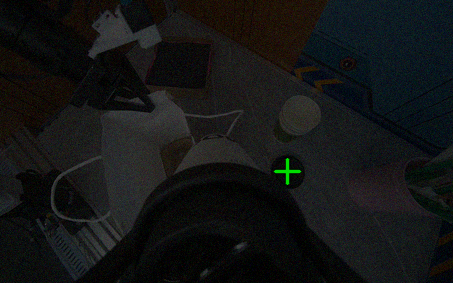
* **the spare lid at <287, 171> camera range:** 445 mm
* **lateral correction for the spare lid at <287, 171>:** right
